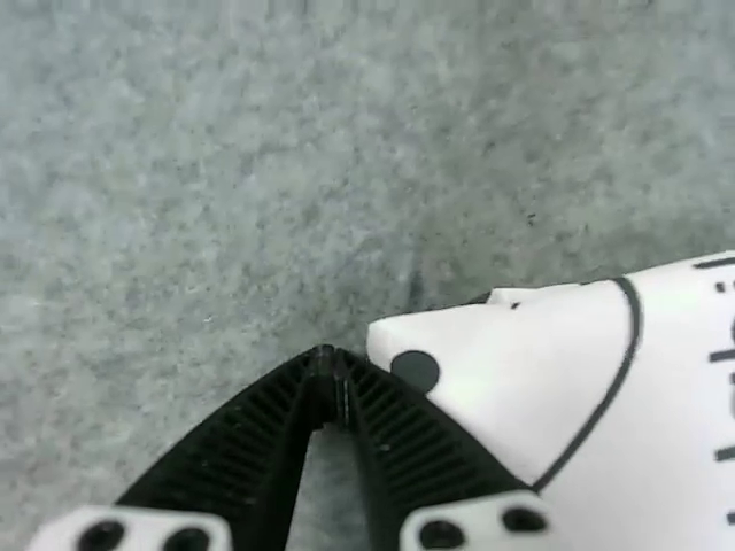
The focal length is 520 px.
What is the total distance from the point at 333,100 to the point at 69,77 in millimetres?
68

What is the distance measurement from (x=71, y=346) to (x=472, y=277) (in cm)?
10.2

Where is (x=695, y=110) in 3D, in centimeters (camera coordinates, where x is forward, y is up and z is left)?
(15.4, 4.7, -10.0)

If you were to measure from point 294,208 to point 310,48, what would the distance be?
0.146ft

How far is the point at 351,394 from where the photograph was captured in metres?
0.109

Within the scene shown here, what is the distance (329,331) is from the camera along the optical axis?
13.4cm

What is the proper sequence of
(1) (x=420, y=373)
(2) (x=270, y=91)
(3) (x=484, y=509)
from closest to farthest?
(3) (x=484, y=509) < (1) (x=420, y=373) < (2) (x=270, y=91)

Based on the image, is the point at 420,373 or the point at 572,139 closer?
the point at 420,373

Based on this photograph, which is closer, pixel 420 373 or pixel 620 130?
pixel 420 373

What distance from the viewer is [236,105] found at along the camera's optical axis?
13.8 cm

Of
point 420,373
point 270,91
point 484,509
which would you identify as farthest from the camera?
point 270,91

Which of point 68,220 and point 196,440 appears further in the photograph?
point 68,220

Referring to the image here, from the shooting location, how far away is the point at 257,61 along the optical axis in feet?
0.460

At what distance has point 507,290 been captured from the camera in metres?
0.138

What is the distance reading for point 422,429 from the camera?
9.7 centimetres

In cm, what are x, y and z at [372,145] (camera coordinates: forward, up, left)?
(14.1, 3.4, -0.5)

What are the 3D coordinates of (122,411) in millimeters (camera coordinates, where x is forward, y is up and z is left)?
(126, -34, 56)

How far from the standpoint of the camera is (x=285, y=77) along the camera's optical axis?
14.1 cm

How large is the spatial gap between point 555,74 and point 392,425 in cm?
11.1

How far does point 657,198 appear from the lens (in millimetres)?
149

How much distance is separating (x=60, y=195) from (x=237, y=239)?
4.4cm

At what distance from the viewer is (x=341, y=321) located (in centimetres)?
13.4

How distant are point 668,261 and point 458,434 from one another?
9.2 centimetres
